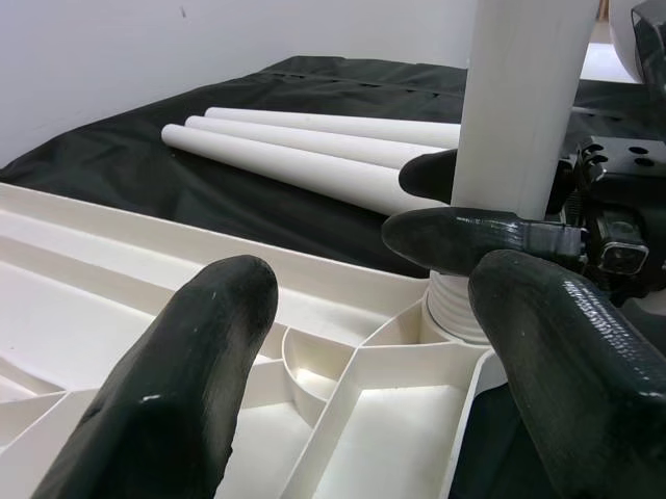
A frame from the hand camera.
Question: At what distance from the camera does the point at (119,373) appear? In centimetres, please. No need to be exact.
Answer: 6 cm

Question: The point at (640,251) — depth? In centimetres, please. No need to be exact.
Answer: 12 cm

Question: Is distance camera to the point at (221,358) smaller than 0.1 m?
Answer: yes

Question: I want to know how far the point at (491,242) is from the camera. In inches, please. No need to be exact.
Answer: 5 in

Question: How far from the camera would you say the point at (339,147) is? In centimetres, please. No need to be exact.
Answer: 40 cm

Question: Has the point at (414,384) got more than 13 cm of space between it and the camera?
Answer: yes

